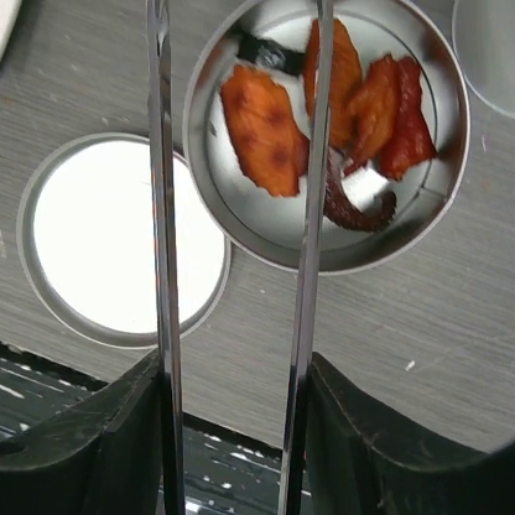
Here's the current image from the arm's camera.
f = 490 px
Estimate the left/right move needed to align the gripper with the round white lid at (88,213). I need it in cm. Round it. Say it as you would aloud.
Left: ten centimetres.
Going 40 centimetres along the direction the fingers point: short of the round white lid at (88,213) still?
No.
